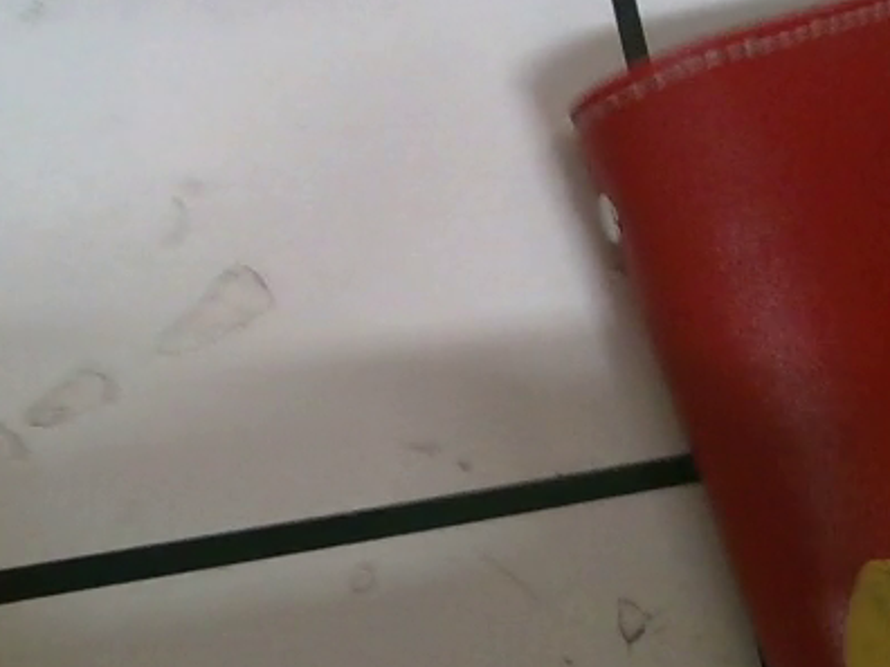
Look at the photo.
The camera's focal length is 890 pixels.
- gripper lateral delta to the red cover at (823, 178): Right: 5.4 centimetres.
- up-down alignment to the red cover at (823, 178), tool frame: Up: 3.3 centimetres.
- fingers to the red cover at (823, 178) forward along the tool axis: 4.0 centimetres.
